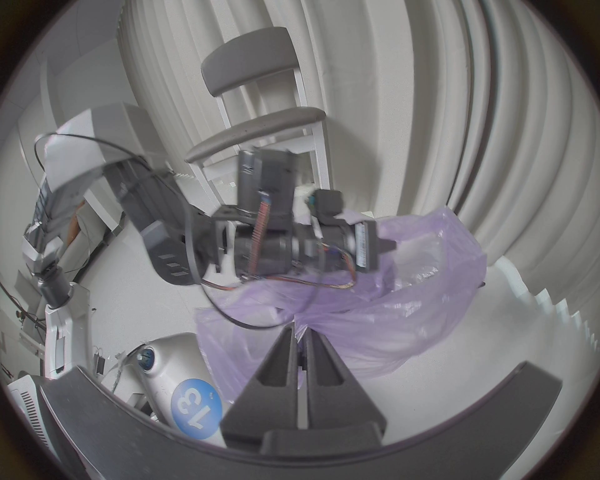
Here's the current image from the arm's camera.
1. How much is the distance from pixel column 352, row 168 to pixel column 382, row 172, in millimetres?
101 millimetres
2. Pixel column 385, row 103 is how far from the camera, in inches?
12.5 inches
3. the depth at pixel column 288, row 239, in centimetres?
15.4 centimetres
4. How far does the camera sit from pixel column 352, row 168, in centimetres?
51.2 centimetres
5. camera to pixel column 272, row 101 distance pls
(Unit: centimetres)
55.7 centimetres
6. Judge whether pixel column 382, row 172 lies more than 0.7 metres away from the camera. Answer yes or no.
No
